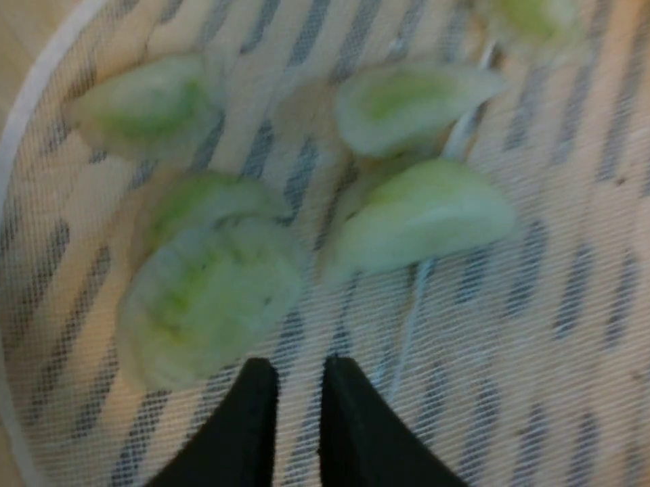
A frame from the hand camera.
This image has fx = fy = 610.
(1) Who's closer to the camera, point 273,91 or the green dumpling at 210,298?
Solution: The green dumpling at 210,298
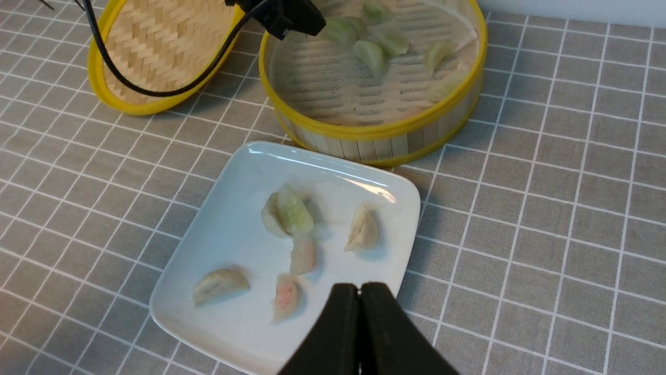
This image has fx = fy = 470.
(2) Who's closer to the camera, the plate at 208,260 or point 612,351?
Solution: Point 612,351
